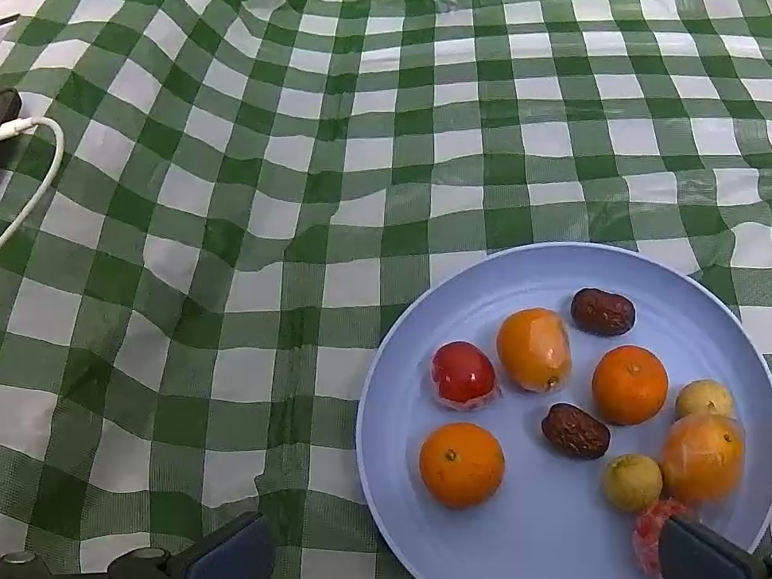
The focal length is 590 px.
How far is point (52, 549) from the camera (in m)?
0.19
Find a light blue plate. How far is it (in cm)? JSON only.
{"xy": [538, 564], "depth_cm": 25.2}
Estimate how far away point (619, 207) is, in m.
0.35
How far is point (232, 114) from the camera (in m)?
0.37
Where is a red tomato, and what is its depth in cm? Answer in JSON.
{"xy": [463, 377], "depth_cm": 27.9}
